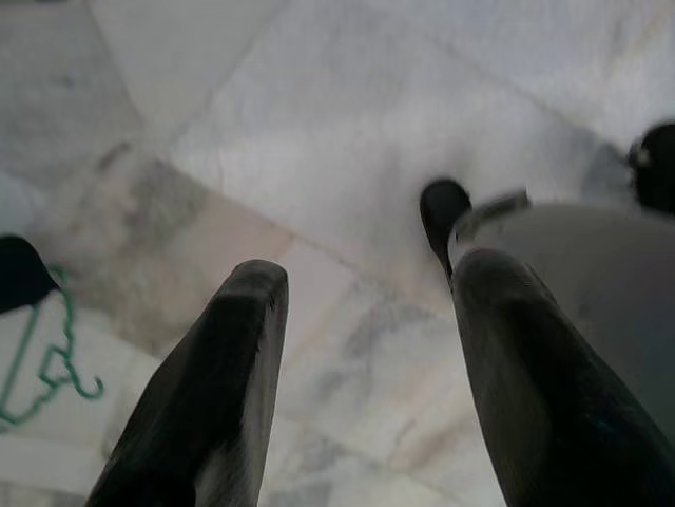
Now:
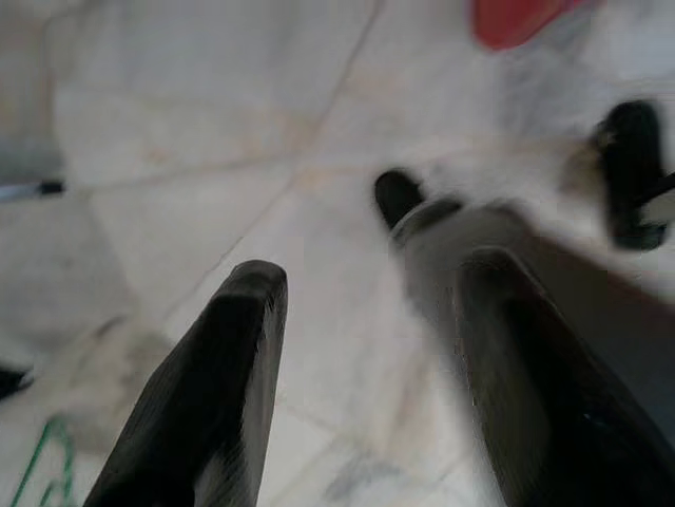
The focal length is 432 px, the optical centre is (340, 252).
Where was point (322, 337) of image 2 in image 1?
[341, 152]
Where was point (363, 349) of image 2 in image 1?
[386, 163]
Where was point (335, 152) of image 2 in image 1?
out of view
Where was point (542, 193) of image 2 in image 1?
out of view
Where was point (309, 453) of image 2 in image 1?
[328, 293]
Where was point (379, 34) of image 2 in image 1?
out of view
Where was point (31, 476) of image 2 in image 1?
[31, 342]
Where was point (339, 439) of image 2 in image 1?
[360, 274]
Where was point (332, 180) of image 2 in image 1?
out of view
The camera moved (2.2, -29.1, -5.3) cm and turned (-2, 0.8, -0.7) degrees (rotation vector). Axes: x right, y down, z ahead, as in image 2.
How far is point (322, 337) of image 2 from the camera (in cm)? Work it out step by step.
Same point in image 1: (341, 152)
Lens distortion: small
With the camera's turn undone = (341, 152) rotated by (2, -0.8, 0.7) degrees = (336, 136)
Disparity in y = 136 - 337 = -201 px
Pixels from centre = 136 - 252 = -116 px
Depth = (focal length * move down - pixels from centre * move ahead) / disparity = (432 * (-29.1) - (-116) * (-5.3)) / (-201) = (-12571.2 - 614.8) / (-201) = -13186 / (-201) = 65.6 cm
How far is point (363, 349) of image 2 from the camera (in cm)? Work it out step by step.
Same point in image 1: (386, 163)
Lens distortion: small
With the camera's turn undone = (386, 163) rotated by (2, -0.8, 0.7) degrees = (381, 148)
Disparity in y = 148 - 349 = -201 px
Pixels from centre = 148 - 252 = -104 px
Depth = (focal length * move down - pixels from centre * move ahead) / disparity = (432 * (-29.1) - (-104) * (-5.3)) / (-201) = (-12571.2 - 551.2) / (-201) = -13122.4 / (-201) = 65.3 cm
